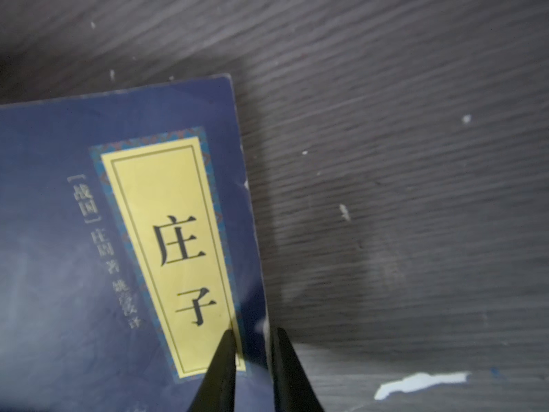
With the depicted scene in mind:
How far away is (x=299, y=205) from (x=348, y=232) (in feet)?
0.065

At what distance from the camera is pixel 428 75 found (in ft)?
0.232

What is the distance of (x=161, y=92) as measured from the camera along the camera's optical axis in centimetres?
6.6

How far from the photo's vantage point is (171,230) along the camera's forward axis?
0.250 feet

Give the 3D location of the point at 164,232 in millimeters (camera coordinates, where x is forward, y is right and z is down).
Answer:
(76, -38, 9)

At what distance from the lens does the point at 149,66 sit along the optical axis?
0.264 ft

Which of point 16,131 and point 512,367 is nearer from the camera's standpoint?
point 16,131

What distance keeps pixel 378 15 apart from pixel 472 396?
126 mm

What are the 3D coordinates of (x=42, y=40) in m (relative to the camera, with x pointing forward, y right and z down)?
(0.084, -0.092, -0.061)

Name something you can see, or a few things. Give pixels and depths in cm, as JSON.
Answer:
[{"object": "label", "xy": [168, 250], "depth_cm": 7.8}]

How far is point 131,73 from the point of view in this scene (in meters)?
0.082

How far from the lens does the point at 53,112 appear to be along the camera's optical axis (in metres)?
0.062

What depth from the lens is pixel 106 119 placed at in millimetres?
64

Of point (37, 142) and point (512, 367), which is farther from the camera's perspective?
point (512, 367)

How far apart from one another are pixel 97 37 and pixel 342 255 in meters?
0.118

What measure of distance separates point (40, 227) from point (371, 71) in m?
0.113

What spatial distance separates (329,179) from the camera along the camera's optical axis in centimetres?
8.1

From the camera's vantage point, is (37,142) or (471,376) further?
(471,376)
